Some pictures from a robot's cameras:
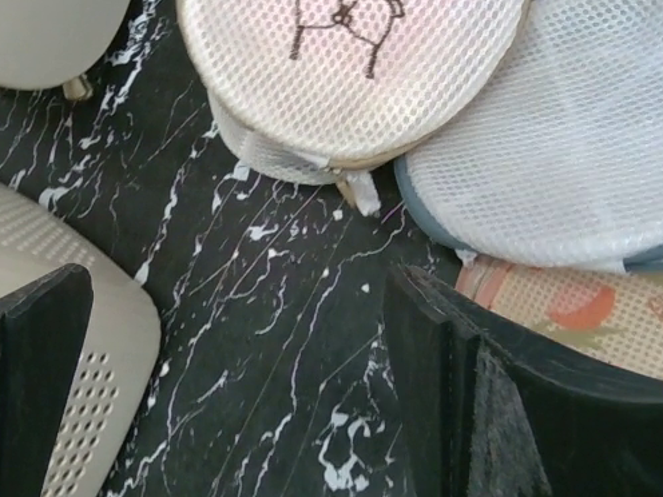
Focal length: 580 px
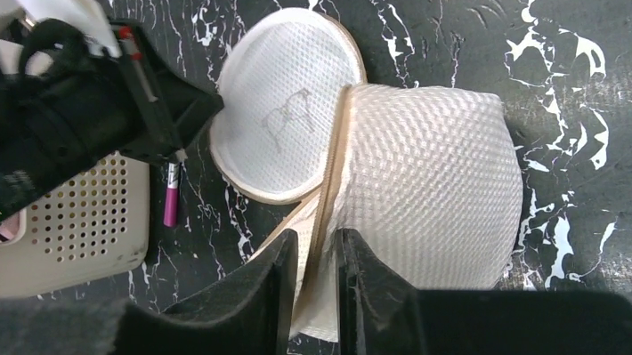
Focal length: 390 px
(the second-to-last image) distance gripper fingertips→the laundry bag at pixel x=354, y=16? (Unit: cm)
17 cm
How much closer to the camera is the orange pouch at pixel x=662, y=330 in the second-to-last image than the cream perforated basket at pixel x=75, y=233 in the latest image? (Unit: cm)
13 cm
